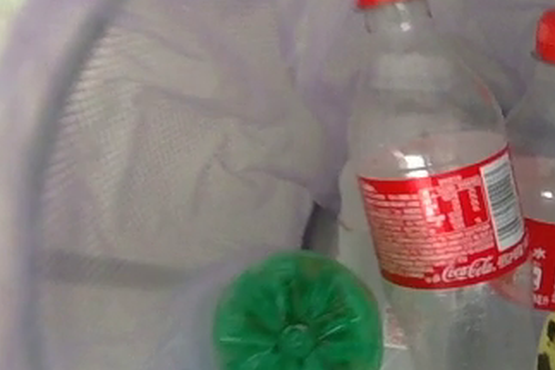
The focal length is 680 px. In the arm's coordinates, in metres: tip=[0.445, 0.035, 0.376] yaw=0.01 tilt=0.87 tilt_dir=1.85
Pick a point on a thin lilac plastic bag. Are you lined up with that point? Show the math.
Thin lilac plastic bag: at (122, 200)
Where the gripper would land if lowered straight down: (381, 354)
Offset right in the picture ≈ -0.085 m
Offset up in the picture ≈ 0.053 m
Picture right, in the arm's axes = (cos(yaw), sin(yaw)) = (cos(0.01), sin(0.01)) = (1.000, 0.010)
Picture up, in the arm's axes = (-sin(yaw), cos(yaw)) = (-0.010, 1.000)
Move = offset right · picture right + offset up · picture up = -0.085 · (1.000, 0.010) + 0.053 · (-0.010, 1.000) = (-0.086, 0.052) m
Target = tip + move = (0.445, 0.035) + (-0.086, 0.052) = (0.359, 0.087) m
Distance to move = √((-0.086)² + 0.052²) = 0.100 m
Lined up (within 0.02 m)? 0.100 ≥ 0.02, so no
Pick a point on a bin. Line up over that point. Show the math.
Bin: at (88, 114)
Where the gripper would land if lowered straight down: (381, 354)
Offset right in the picture ≈ -0.081 m
Offset up in the picture ≈ 0.074 m
Picture right, in the arm's axes = (cos(yaw), sin(yaw)) = (cos(0.01), sin(0.01)) = (1.000, 0.010)
Picture up, in the arm's axes = (-sin(yaw), cos(yaw)) = (-0.010, 1.000)
Move = offset right · picture right + offset up · picture up = -0.081 · (1.000, 0.010) + 0.074 · (-0.010, 1.000) = (-0.082, 0.073) m
Target = tip + move = (0.445, 0.035) + (-0.082, 0.073) = (0.363, 0.108) m
Distance to move = √((-0.082)² + 0.073²) = 0.110 m
Lined up before moving (within 0.02 m)? 0.110 ≥ 0.02, so no
